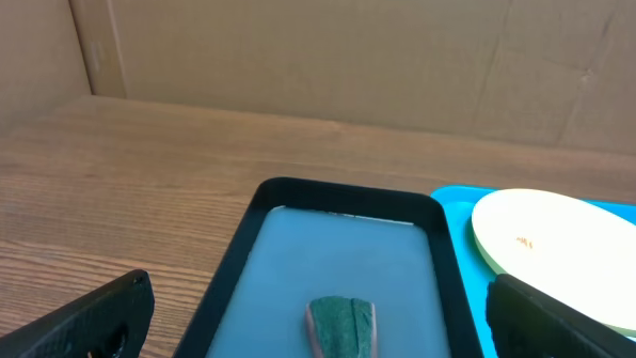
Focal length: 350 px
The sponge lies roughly 16.1 centimetres from the fingertips.
